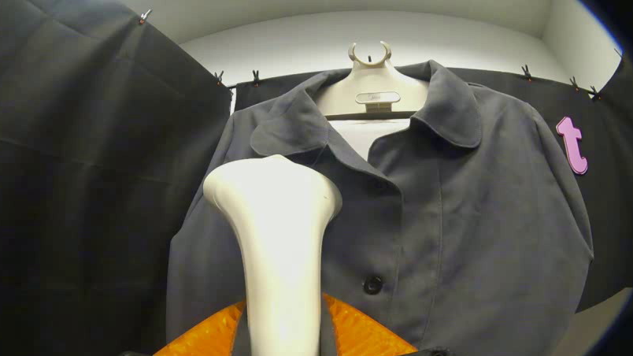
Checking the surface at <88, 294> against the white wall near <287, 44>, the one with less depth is the surface at <88, 294>.
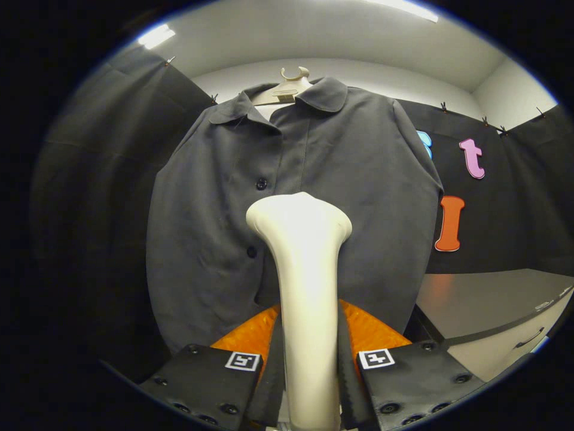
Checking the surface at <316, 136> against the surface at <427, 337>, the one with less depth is the surface at <427, 337>.
